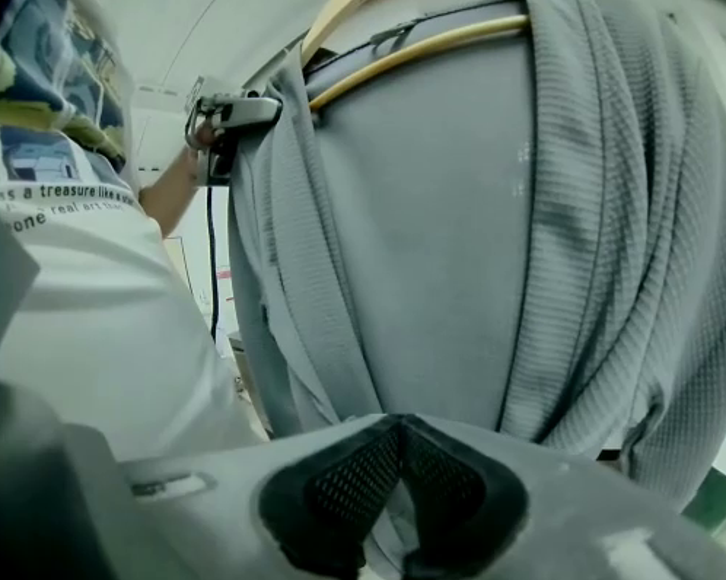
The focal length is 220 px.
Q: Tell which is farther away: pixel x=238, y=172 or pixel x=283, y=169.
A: pixel x=238, y=172
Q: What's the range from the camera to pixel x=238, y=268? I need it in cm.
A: 25.2 centimeters
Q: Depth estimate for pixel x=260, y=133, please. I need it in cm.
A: 21.1 centimeters
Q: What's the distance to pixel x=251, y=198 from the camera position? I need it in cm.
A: 20.9 centimeters
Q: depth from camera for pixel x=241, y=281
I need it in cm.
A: 25.2 centimeters
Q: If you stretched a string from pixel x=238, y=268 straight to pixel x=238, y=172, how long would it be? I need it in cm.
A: 11.1 centimeters
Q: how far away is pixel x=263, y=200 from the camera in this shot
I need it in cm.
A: 19.2 centimeters
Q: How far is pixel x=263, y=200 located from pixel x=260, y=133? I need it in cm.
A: 9.4 centimeters
